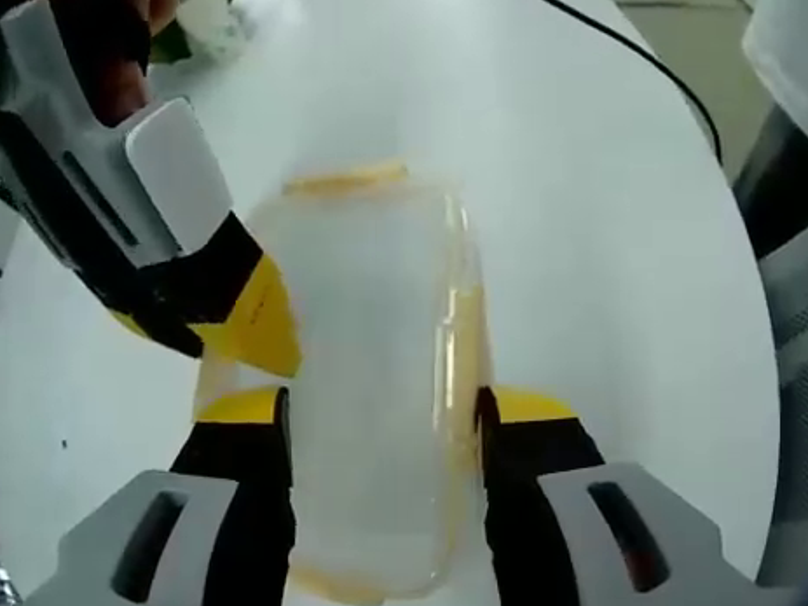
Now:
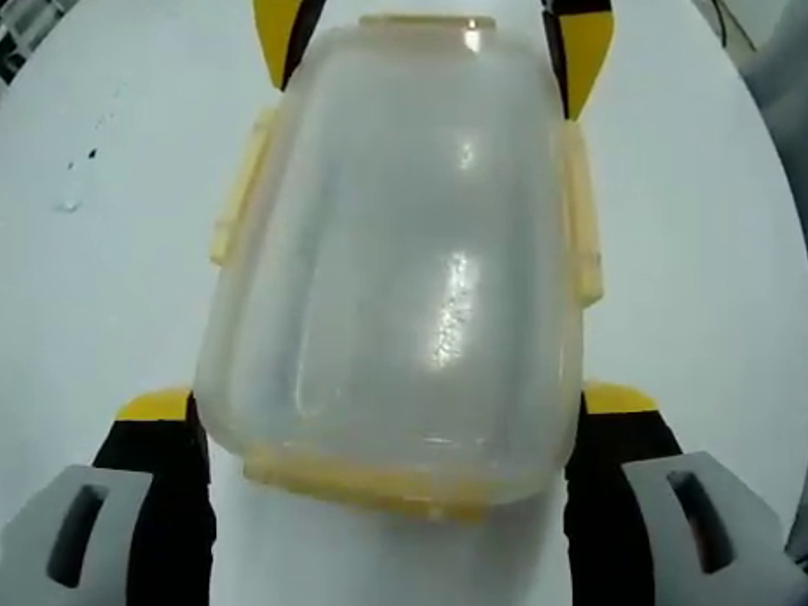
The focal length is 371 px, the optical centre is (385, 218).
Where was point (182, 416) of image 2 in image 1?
on the gripper
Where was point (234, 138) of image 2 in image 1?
hidden
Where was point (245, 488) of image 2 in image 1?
out of view
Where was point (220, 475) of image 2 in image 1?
out of view
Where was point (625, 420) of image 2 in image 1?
on the gripper
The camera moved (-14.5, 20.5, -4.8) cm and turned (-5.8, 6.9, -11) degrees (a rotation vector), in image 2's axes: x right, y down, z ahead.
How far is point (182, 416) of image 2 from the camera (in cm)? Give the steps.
In image 1: it moves with the camera, so can't triangulate
Depth ~ 7.7 cm
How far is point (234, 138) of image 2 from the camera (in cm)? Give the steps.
In image 1: hidden, so can't triangulate
Depth ~ 22.6 cm
